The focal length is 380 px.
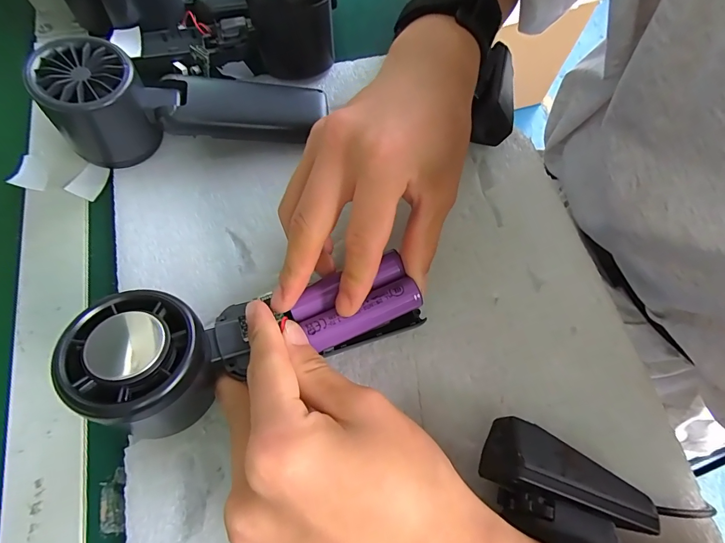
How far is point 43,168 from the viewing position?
0.265 m

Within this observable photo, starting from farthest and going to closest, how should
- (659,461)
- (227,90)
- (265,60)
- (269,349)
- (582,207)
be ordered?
(582,207) → (265,60) → (227,90) → (659,461) → (269,349)

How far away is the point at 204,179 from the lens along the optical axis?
0.835 ft

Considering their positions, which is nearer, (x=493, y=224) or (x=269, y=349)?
(x=269, y=349)

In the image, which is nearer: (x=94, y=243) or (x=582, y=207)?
(x=94, y=243)

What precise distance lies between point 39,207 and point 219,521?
0.754 ft

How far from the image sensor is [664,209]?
219 millimetres

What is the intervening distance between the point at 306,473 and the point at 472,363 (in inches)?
4.89

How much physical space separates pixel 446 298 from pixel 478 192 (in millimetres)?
77

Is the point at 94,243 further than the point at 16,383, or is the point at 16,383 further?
the point at 94,243

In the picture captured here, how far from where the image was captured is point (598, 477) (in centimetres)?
17.0

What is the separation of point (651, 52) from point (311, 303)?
0.234 m

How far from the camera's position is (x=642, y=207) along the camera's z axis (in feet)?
0.756

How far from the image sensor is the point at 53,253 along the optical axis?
24.2 cm

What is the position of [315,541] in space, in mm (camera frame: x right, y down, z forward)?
(-15, 85, 121)

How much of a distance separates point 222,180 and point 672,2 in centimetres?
26.7

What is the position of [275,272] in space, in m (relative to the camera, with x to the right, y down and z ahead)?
(-0.054, 0.001, 0.235)

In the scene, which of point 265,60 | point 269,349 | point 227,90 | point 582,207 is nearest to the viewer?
point 269,349

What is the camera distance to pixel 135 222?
24.2 centimetres

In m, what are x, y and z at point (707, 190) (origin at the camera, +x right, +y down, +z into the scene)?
(0.183, -0.043, 0.203)

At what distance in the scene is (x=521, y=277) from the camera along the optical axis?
233mm

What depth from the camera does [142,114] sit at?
0.233 m

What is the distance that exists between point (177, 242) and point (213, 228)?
0.023m
